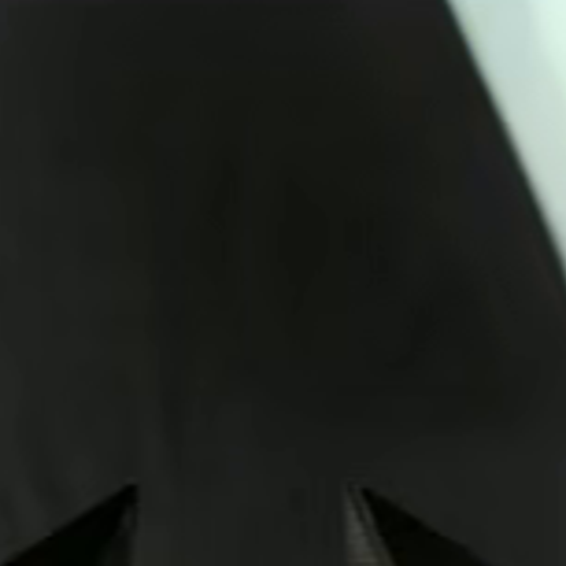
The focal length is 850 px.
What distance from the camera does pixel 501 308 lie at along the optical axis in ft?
0.638

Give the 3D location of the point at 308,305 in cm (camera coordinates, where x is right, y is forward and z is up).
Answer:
(0.7, 22.5, -0.6)

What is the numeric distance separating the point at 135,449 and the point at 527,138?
158mm

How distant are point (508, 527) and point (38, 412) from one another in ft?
0.544

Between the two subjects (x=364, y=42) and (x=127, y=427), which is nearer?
(x=364, y=42)

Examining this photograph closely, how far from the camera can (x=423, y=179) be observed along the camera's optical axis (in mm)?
198

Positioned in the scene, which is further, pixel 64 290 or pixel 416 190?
pixel 64 290

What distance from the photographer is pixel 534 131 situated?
182 mm

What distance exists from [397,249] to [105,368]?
0.373ft

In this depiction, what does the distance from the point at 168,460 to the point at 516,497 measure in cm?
11.4

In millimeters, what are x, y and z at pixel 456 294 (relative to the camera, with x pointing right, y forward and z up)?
(40, 200, -3)

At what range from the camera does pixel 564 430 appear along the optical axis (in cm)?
19.3

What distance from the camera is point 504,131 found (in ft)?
0.607

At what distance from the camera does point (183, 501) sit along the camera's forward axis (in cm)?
26.9

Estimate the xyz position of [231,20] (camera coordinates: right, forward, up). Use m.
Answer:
(-0.013, 0.217, 0.065)

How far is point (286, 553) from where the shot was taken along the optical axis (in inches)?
9.81

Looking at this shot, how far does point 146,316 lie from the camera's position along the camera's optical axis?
0.261 meters

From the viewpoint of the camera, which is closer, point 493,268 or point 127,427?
point 493,268

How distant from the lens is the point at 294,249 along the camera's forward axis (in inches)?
8.80

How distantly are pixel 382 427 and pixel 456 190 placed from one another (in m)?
0.065
